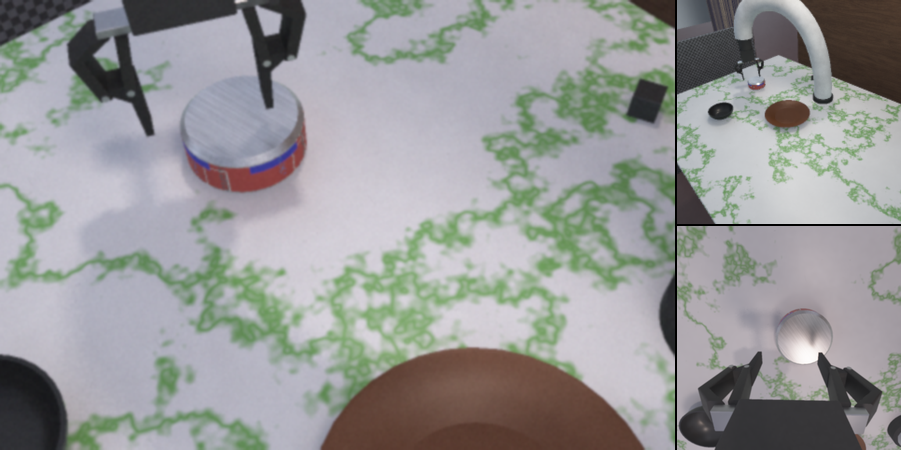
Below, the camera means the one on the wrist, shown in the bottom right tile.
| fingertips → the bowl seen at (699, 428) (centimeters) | 27.7 |
